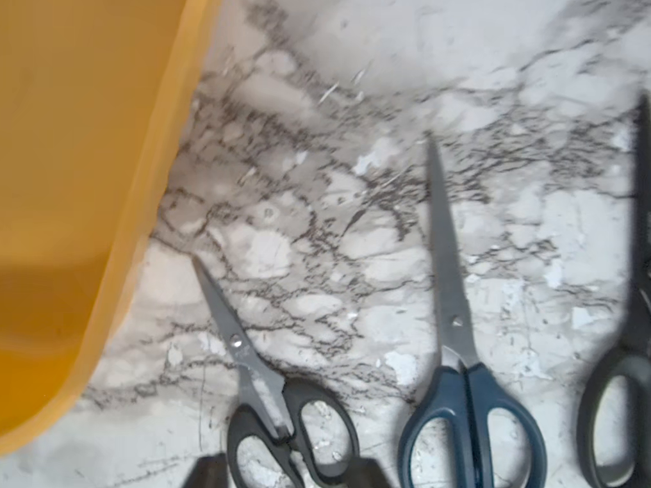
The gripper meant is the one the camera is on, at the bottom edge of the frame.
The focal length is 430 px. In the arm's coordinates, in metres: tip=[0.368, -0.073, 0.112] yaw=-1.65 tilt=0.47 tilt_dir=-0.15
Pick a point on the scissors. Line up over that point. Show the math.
Scissors: at (464, 395)
Where the gripper would land: (276, 352)
Offset right in the picture ≈ 0.084 m
Offset up in the picture ≈ -0.017 m
Picture right, in the arm's axes = (cos(yaw), sin(yaw)) = (cos(-1.65), sin(-1.65)) = (-0.079, -0.997)
Picture up, in the arm's axes = (-sin(yaw), cos(yaw)) = (0.997, -0.079)
Move = offset right × picture right + offset up × picture up = 0.084 × (-0.079, -0.997) + (-0.017) × (0.997, -0.079) = (-0.024, -0.082) m
New position = tip + move = (0.368, -0.073) + (-0.024, -0.082) = (0.344, -0.155) m
Distance to move = √((-0.024)² + (-0.082)²) = 0.085 m
Lined up before the move (within 0.02 m)? 0.085 ≥ 0.02, so no
